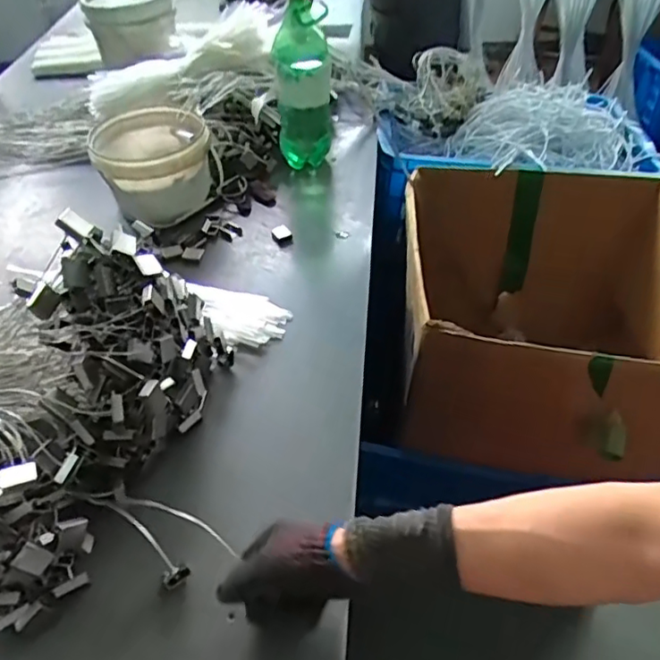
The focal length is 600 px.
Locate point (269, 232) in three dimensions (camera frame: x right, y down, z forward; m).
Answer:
(-0.114, -0.185, 1.122)

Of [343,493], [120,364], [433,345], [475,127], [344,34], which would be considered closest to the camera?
[120,364]

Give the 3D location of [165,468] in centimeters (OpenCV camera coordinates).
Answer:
(-20.8, 17.4, 75.1)

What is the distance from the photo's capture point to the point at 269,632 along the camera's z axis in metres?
0.575

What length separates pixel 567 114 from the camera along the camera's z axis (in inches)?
59.75

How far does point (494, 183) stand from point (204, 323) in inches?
29.26

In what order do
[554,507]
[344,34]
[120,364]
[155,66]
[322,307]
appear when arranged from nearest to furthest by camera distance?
[554,507] < [120,364] < [322,307] < [155,66] < [344,34]

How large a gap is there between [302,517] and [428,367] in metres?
0.319

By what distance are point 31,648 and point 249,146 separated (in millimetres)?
1038

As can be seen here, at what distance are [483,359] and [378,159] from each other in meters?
0.676

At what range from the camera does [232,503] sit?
75.7cm

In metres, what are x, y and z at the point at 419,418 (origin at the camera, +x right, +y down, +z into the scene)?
(0.156, 0.155, 1.034)

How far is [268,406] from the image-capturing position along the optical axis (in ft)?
2.686

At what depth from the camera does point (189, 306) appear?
2.571 feet

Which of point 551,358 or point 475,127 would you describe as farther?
point 475,127

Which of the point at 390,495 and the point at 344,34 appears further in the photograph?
the point at 344,34

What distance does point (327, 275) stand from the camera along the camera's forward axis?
1.049 metres

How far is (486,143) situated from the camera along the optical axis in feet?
4.728

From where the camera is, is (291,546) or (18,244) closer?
(291,546)

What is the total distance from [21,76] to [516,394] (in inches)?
74.43

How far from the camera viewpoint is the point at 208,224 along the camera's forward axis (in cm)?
113.2

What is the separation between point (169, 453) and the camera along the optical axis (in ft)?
2.476

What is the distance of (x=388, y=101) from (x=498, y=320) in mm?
698
